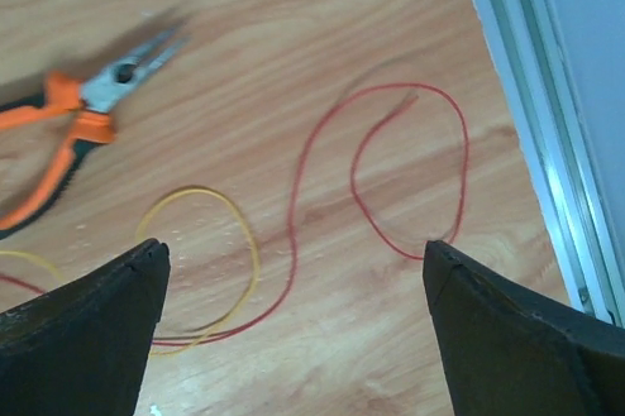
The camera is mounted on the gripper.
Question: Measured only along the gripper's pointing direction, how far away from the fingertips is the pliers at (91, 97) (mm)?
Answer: 126mm

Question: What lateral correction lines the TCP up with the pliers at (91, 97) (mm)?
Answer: left by 105mm

